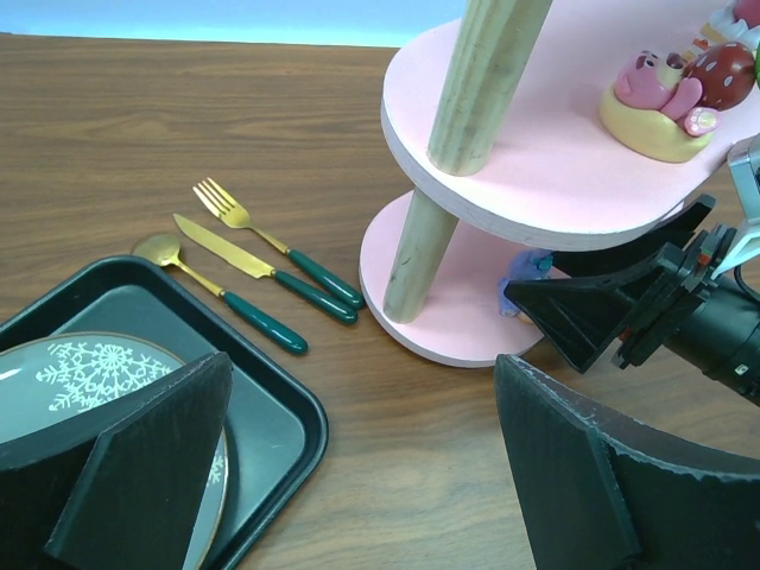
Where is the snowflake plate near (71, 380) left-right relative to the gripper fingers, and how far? Left by 21.5 centimetres
